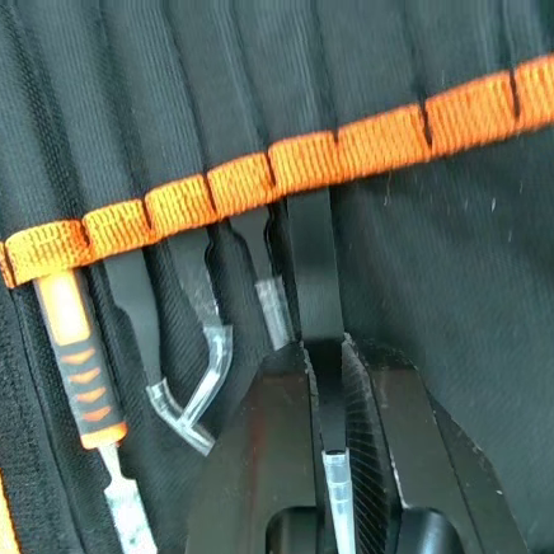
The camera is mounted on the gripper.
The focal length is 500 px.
A ruler laid along the orange-striped handle at (61,291) would read about 37 mm.
